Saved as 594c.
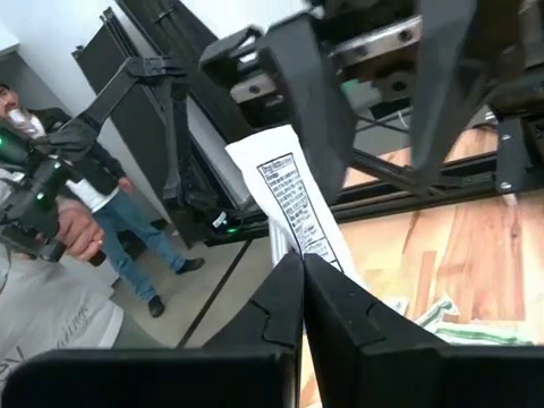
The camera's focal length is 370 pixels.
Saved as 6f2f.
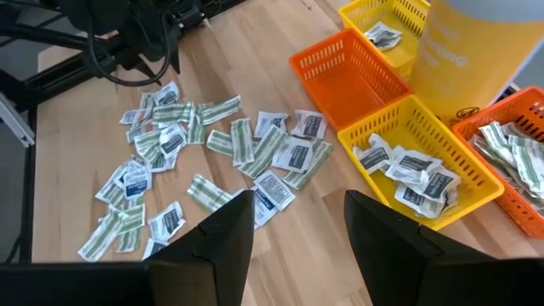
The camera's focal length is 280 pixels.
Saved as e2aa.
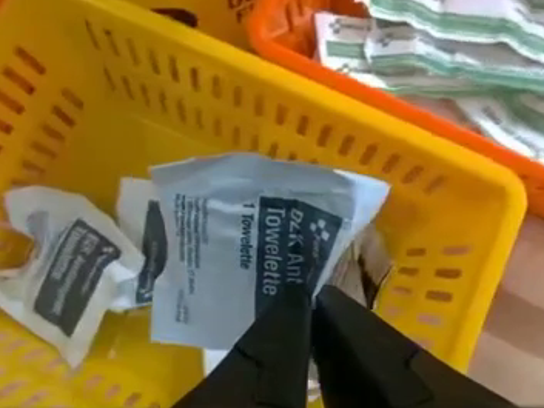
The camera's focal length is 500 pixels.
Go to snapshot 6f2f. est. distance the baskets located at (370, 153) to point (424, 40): 15.0 cm
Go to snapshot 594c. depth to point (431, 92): 12.1 cm
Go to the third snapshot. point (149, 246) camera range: 16.7 cm
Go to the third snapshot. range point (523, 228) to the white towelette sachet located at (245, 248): 12.2 cm
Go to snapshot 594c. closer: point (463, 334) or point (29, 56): Point (463, 334)
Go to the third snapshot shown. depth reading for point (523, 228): 18.5 cm
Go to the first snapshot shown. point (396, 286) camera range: 42.8 cm
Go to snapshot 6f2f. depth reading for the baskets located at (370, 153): 37.6 cm
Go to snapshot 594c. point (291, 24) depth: 16.1 cm
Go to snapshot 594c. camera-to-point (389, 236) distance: 50.6 cm
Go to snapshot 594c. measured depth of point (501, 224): 41.3 cm
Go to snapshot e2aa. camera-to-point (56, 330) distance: 16.5 cm
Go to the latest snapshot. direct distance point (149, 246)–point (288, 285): 7.6 cm
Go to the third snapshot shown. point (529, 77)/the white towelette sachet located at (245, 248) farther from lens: Point (529, 77)
